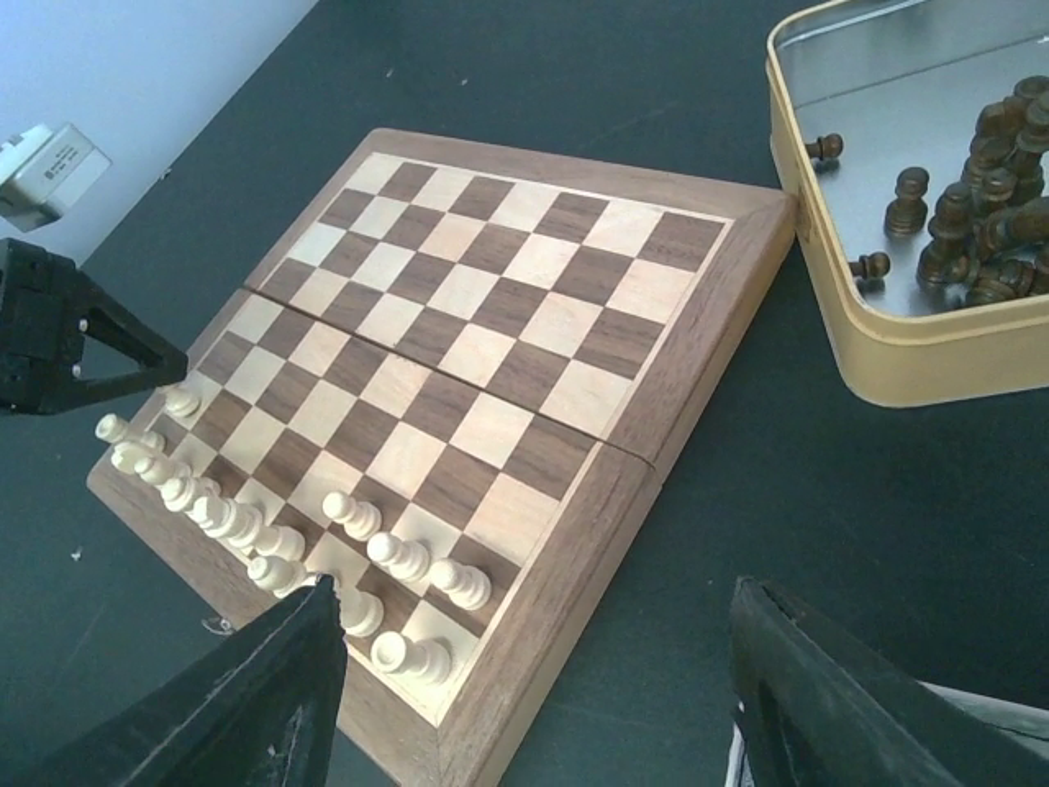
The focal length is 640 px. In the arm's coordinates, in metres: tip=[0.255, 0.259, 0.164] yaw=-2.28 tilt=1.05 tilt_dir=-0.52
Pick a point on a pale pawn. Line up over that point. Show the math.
Pale pawn: at (467, 589)
Going straight down, the gripper lands at: (682, 723)
Offset right in the image ≈ -0.067 m
Offset up in the image ≈ 0.043 m
Image right, in the arm's axes = (cos(yaw), sin(yaw)) = (cos(-2.28), sin(-2.28)) = (-0.651, -0.759)
Image up, in the arm's axes = (-sin(yaw), cos(yaw)) = (0.759, -0.651)
Move = offset right * image right + offset up * image up = -0.067 * (-0.651, -0.759) + 0.043 * (0.759, -0.651) = (0.076, 0.023) m
Goal = tip + move = (0.255, 0.259) + (0.076, 0.023) = (0.331, 0.282) m
Distance to move = sqrt(0.076^2 + 0.023^2) = 0.079 m
Lined up to begin with (within 0.02 m)? 0.079 >= 0.02, so no
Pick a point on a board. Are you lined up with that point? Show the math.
Board: at (504, 450)
Going straight down, the gripper lands at: (682, 723)
Offset right in the image ≈ -0.057 m
Offset up in the image ≈ 0.103 m
Image right, in the arm's axes = (cos(yaw), sin(yaw)) = (cos(-2.28), sin(-2.28)) = (-0.651, -0.759)
Image up, in the arm's axes = (-sin(yaw), cos(yaw)) = (0.759, -0.651)
Move = offset right * image right + offset up * image up = -0.057 * (-0.651, -0.759) + 0.103 * (0.759, -0.651) = (0.115, -0.024) m
Goal = tip + move = (0.255, 0.259) + (0.115, -0.024) = (0.370, 0.235) m
Distance to move = sqrt(0.115^2 + (-0.024)^2) = 0.117 m
Lined up (within 0.02 m)? 0.117 >= 0.02, so no
